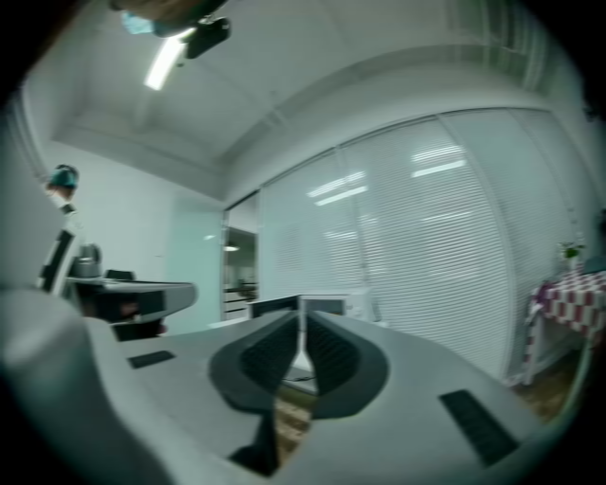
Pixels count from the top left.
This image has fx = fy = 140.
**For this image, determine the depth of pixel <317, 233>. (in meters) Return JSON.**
{"answer_m": 1.27}

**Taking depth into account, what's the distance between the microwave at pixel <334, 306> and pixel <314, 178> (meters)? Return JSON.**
{"answer_m": 1.22}

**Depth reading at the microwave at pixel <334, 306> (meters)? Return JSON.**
{"answer_m": 1.01}

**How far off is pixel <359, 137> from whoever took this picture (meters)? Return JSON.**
{"answer_m": 1.17}

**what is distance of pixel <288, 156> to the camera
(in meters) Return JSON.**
{"answer_m": 1.65}

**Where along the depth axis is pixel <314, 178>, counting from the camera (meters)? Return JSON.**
{"answer_m": 1.41}

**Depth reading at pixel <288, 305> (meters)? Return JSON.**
{"answer_m": 0.81}

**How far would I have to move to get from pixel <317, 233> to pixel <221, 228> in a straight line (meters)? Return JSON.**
{"answer_m": 1.79}

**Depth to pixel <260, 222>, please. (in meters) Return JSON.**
{"answer_m": 1.74}

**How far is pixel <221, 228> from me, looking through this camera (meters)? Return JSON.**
{"answer_m": 2.23}

